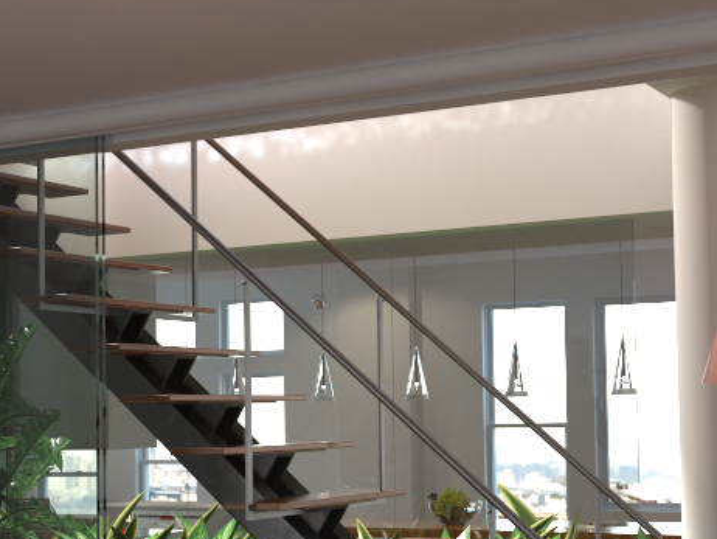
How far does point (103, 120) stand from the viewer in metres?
4.04

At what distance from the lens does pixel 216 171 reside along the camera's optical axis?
271 inches

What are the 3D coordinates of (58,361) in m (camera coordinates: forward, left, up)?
(4.19, 0.89, -0.28)

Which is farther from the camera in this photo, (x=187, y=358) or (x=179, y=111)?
(x=187, y=358)

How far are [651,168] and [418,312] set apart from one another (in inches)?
52.1

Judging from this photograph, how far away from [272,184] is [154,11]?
11.7 ft

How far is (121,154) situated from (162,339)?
9.27 ft

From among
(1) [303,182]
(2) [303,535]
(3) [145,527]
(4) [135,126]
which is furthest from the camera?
(3) [145,527]

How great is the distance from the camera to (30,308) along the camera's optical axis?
14.0 ft

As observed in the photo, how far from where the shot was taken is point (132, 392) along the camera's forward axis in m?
4.68

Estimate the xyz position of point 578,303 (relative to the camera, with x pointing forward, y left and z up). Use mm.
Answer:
(5983, -963, -149)

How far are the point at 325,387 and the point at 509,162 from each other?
144cm

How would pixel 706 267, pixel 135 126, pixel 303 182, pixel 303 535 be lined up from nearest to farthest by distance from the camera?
1. pixel 135 126
2. pixel 303 535
3. pixel 706 267
4. pixel 303 182

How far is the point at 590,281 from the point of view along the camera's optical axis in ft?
19.6

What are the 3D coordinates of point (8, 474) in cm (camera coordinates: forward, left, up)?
(426, 106, -63)

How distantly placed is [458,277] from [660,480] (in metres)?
4.86

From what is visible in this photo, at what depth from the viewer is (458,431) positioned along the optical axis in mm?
6233

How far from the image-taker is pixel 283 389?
22.1 feet

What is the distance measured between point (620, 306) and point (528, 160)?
753 mm

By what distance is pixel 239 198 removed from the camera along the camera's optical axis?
6787 millimetres

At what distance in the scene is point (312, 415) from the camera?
6.64m

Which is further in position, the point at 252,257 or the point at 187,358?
the point at 252,257

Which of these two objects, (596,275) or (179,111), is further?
(596,275)
